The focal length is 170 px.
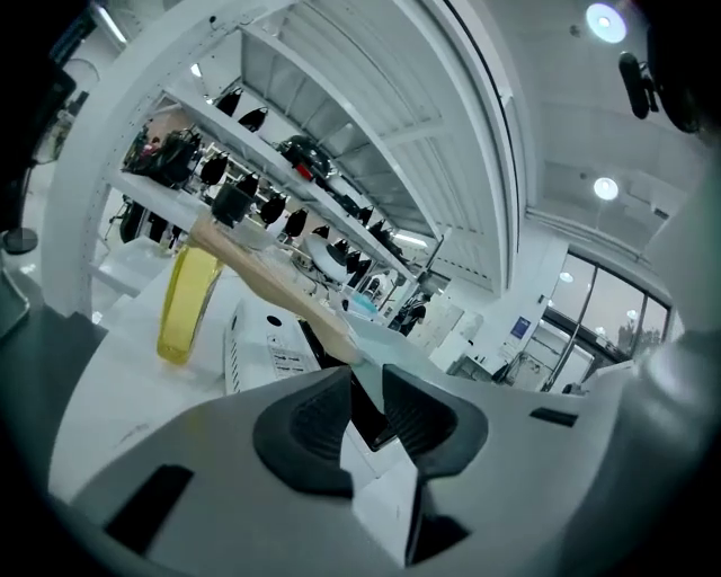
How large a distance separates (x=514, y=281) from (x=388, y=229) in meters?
3.789

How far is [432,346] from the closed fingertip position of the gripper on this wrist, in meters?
4.119

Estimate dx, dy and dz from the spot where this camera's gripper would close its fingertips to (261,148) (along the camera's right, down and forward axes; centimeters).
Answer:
(-41.2, -60.7, 40.3)

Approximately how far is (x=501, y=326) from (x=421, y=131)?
4.065m

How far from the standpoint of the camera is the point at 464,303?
389.7 centimetres

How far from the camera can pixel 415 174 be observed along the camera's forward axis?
225.0 centimetres

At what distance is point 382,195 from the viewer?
4.356 feet

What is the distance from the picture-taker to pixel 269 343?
18.2 cm

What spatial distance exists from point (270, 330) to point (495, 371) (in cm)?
442.4

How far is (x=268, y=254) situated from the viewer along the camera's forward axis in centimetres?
84.5

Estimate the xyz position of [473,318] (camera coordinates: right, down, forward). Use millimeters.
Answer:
(2572, 754, 3516)

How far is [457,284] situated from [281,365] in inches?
189.62

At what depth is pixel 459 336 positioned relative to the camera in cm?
339.4

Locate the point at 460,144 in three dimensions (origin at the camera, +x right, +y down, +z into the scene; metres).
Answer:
(0.866, -1.258, 1.133)

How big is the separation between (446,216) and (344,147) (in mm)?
2440

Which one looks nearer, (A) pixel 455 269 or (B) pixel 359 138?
(B) pixel 359 138

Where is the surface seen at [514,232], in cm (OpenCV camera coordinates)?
(221.5, -78.0, 194.8)

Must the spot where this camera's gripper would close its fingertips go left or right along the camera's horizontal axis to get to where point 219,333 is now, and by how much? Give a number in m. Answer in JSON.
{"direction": "left", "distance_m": 0.248}

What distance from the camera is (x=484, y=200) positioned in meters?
1.527

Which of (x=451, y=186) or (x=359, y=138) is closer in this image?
(x=359, y=138)

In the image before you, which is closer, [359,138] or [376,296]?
[359,138]

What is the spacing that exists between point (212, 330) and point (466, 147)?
6.408 feet

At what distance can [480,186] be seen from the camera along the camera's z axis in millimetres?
1415

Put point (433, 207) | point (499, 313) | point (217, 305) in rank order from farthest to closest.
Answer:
point (499, 313), point (433, 207), point (217, 305)

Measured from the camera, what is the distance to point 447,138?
1.358 m

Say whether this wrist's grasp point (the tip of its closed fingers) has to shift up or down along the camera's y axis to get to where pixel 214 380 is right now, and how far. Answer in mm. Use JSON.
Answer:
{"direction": "down", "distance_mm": 67}

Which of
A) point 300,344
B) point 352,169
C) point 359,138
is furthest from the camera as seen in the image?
point 352,169
